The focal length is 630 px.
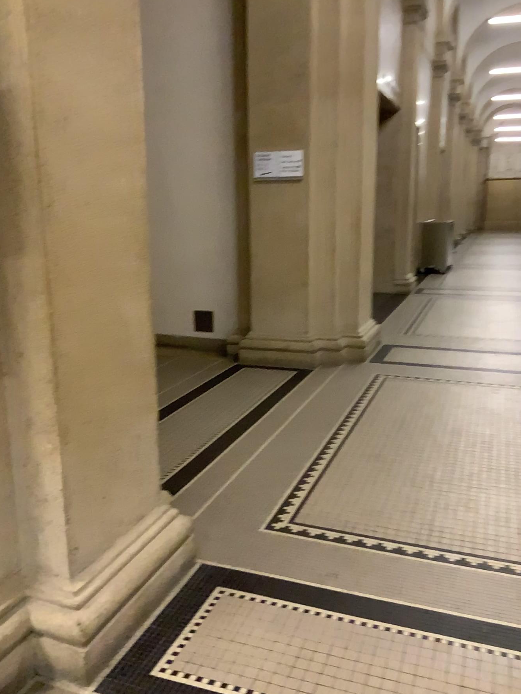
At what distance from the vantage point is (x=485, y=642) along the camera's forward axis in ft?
6.60

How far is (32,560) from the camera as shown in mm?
1931

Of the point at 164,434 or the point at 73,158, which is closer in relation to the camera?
the point at 73,158

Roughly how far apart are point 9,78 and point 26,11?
18 cm

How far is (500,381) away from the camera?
490 cm

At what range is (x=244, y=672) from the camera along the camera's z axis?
74.6 inches

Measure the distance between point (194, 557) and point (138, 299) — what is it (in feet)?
3.52

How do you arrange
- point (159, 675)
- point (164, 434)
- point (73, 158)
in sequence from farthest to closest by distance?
point (164, 434), point (159, 675), point (73, 158)

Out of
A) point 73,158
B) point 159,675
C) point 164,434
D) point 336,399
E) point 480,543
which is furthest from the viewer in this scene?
point 336,399

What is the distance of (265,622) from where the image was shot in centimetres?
212

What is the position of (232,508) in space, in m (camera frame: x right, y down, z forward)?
(-0.13, 0.74, 2.91)

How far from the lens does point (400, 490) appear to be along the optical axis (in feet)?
10.1

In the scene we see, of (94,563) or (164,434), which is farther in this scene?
(164,434)

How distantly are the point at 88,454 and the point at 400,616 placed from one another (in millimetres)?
1178

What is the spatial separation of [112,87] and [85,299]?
651 millimetres

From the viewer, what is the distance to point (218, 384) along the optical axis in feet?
16.4

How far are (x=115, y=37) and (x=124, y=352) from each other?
0.97 meters

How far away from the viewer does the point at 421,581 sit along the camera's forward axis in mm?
2338

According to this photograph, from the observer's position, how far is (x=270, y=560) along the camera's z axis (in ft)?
8.13

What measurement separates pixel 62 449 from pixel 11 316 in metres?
0.41

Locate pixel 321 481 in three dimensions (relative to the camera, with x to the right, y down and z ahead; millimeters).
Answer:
(306, 679, 3179)

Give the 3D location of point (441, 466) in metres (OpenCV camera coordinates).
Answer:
(0.96, 0.63, 3.33)
